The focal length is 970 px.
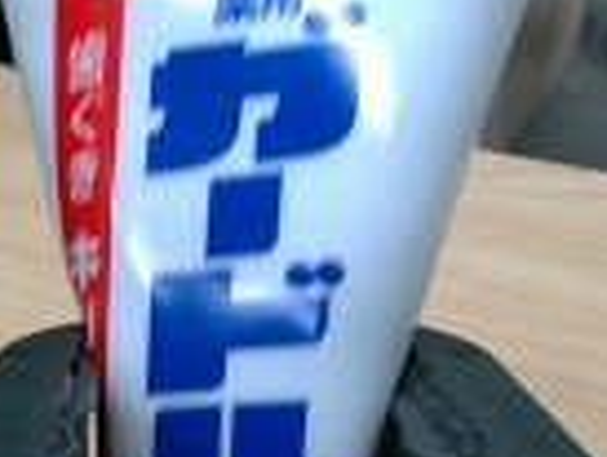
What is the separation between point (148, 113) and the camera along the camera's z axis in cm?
8.6

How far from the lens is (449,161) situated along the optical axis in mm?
88

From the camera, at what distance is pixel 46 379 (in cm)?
8.6

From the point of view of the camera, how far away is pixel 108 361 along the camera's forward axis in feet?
0.29

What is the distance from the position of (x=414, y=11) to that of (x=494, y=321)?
0.781 feet

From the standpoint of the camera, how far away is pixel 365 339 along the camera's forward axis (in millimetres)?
88

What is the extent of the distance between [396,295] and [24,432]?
35 millimetres

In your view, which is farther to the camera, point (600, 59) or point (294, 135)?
point (600, 59)

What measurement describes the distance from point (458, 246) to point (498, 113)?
1177 mm

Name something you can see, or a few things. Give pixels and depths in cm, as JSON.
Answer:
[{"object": "tube", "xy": [259, 255], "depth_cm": 8.6}]

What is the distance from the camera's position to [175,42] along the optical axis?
0.09m

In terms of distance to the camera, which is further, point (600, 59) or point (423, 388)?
point (600, 59)

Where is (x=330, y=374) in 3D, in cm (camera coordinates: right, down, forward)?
(0.2, 1.3, 8.7)

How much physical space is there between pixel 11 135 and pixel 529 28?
123.1 cm

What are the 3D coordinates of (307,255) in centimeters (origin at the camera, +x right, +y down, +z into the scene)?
(0.0, 0.2, 8.6)

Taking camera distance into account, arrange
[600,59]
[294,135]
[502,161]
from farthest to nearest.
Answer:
1. [600,59]
2. [502,161]
3. [294,135]

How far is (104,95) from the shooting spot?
8.7 cm

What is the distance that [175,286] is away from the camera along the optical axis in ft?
0.28
